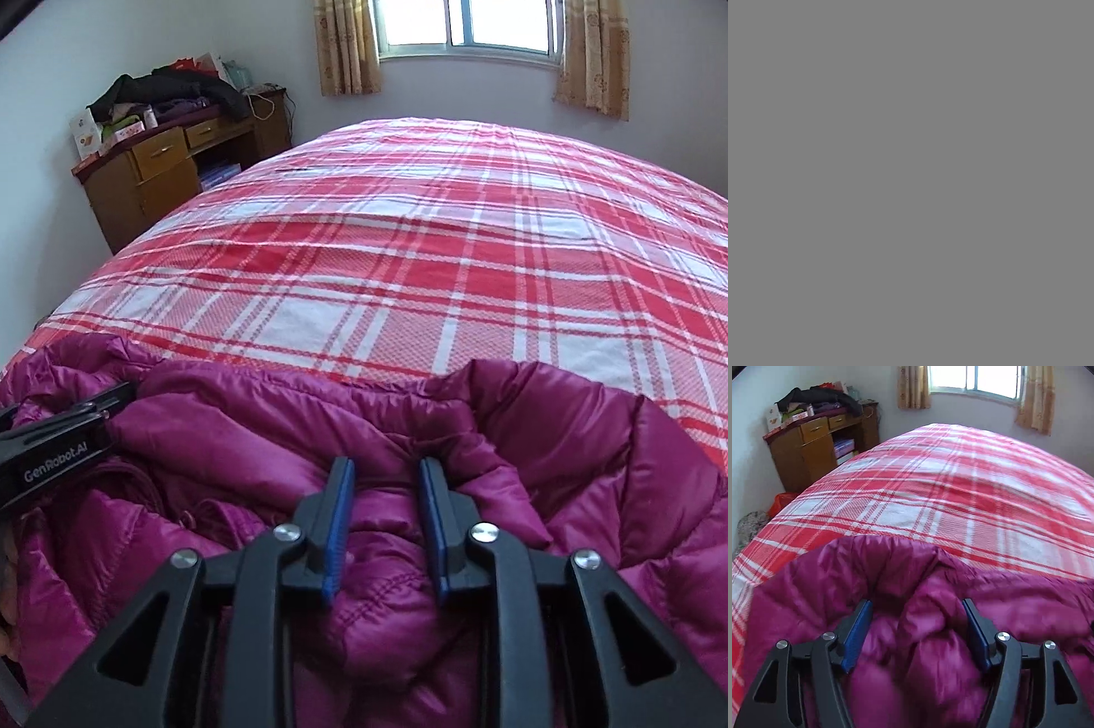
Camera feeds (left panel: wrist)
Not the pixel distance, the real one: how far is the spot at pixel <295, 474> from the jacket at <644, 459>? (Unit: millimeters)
Somewhere around 123 mm.
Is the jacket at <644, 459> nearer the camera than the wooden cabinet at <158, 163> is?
yes
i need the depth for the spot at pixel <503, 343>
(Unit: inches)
Roughly 6.7 in.
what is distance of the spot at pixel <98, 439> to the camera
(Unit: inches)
It's roughly 4.4 in from the lens.
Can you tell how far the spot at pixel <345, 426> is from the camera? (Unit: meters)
Around 0.122 m.
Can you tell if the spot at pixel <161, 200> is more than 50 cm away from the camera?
yes
